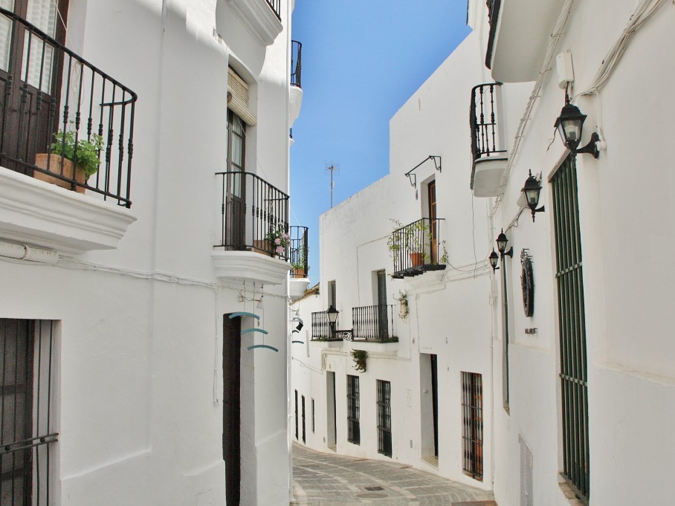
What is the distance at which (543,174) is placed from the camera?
16.8ft

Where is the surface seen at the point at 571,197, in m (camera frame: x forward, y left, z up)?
(4.32, -1.64, 0.39)

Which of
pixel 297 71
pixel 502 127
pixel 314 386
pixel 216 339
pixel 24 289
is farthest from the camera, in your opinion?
pixel 314 386

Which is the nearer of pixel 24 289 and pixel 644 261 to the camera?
pixel 644 261

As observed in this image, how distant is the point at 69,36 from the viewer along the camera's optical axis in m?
4.73

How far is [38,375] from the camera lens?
424 cm

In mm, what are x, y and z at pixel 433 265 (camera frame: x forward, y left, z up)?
(11978, -1860, -246)

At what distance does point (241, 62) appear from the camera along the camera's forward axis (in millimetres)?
7559

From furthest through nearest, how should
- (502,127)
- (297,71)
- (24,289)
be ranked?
1. (297,71)
2. (502,127)
3. (24,289)

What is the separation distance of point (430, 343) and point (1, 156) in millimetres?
10194

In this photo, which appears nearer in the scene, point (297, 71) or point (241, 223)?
point (241, 223)

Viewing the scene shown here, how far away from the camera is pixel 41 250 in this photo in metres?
4.01

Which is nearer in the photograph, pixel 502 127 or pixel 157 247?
pixel 157 247

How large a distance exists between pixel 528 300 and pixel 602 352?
2606 millimetres

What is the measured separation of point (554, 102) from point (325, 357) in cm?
1397

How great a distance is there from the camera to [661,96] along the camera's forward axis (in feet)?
8.08

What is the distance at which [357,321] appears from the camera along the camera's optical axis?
16092 millimetres

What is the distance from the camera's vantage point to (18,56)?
414 cm

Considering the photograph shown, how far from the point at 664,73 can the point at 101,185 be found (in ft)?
12.9

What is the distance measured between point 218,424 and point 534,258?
12.1ft

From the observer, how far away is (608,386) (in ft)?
10.5

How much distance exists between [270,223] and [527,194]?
11.5 ft

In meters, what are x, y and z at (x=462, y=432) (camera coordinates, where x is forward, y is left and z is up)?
(10.86, -2.20, -3.18)
